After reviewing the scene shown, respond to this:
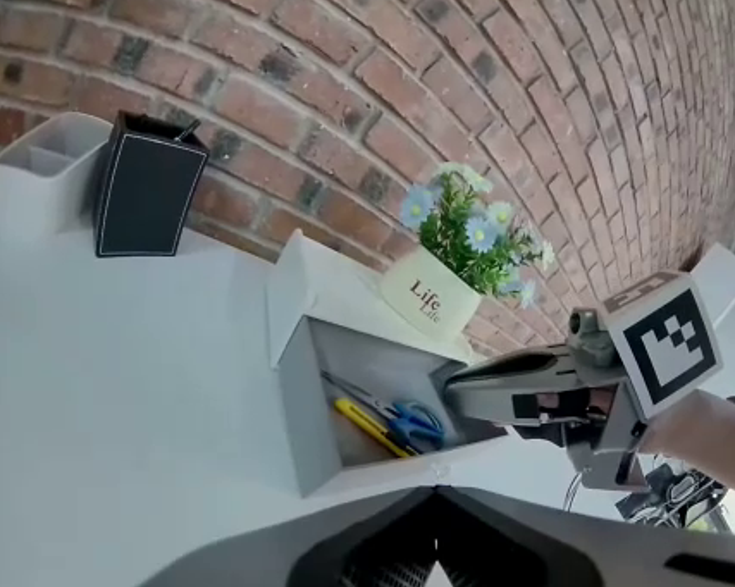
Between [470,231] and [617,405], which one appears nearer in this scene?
[617,405]

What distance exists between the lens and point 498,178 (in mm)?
406

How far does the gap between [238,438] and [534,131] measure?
564 mm

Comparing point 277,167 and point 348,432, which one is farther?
point 277,167

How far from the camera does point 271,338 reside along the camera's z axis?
254mm

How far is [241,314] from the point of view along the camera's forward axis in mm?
270

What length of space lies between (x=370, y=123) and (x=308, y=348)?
305mm

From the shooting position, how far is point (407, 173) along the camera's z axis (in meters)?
0.379

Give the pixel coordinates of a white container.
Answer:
(47, 169)

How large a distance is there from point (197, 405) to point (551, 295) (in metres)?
0.783

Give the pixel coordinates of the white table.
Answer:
(81, 393)

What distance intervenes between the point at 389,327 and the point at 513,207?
36.9 cm

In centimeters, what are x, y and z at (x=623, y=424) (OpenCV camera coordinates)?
(14.7, 7.0, 9.0)

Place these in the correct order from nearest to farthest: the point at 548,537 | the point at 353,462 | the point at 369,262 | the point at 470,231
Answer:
the point at 548,537 < the point at 353,462 < the point at 470,231 < the point at 369,262

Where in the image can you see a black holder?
(145, 190)

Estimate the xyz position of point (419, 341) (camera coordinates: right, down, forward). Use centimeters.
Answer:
(5.7, 5.3, 28.1)

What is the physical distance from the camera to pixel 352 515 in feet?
0.216

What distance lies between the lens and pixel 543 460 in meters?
0.350

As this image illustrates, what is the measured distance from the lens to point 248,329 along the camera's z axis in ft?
0.842

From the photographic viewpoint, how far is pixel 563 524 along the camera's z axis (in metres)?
0.038
